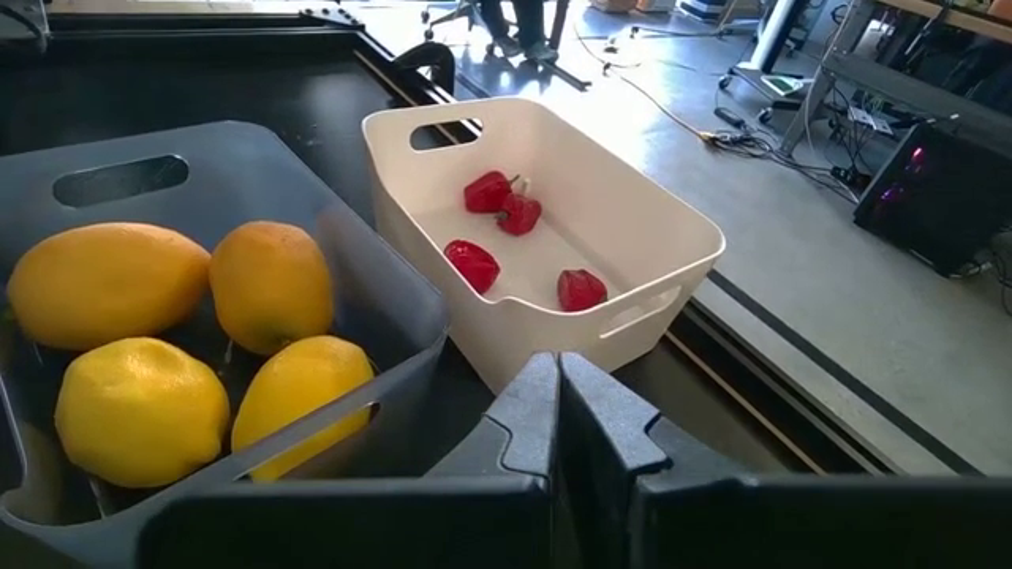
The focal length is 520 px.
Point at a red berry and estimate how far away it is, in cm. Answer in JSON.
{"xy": [472, 260], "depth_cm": 31.1}
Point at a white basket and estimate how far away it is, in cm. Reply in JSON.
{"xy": [620, 229], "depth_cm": 34.1}
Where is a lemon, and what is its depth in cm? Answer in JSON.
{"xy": [143, 403], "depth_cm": 18.3}
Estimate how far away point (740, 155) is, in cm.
266.2
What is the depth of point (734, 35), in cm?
451.6
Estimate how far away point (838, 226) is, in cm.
225.2
